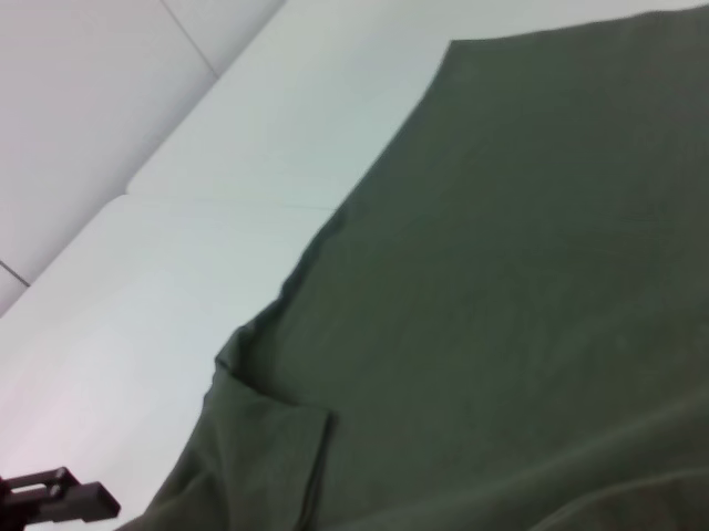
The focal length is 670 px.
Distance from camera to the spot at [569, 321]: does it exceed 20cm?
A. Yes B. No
A
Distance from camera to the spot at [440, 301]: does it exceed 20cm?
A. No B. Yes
B
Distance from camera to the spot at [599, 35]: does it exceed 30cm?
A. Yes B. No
A
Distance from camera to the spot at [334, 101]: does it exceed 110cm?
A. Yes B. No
B
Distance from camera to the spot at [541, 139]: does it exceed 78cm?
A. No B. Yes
A
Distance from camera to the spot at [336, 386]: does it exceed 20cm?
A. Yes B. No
A
